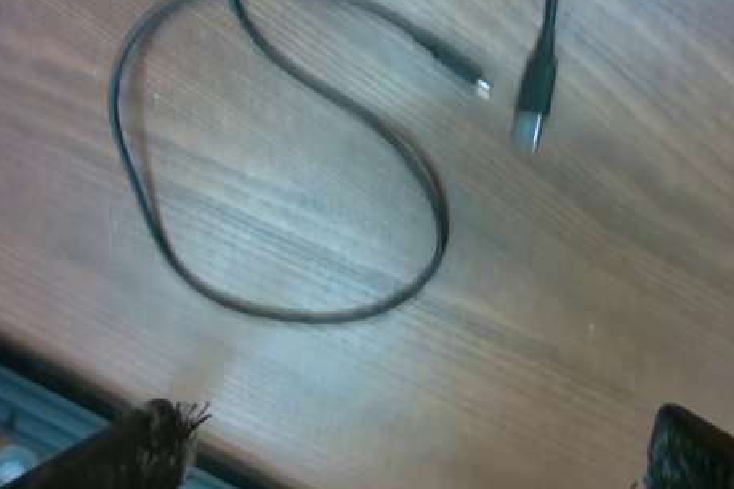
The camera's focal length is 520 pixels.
In your own frame, how far and which ways do you need to move to touch the silver connector at (x=531, y=119)?

0.048m right / 0.021m up / 0.170m forward

